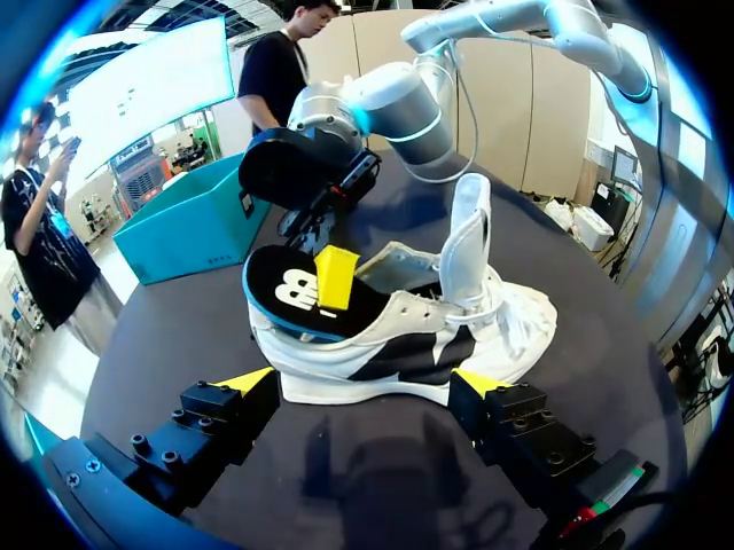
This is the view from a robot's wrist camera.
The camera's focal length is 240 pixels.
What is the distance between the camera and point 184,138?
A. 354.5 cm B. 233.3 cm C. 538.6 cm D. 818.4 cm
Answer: A.
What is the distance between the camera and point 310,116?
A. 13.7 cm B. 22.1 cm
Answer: B.
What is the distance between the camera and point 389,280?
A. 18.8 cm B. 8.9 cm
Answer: A.
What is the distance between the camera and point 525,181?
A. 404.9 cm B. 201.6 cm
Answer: B.
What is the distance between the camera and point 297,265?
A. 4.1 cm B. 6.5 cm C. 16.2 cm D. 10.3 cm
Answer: C.
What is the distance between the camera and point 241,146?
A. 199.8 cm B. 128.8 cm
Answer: A.
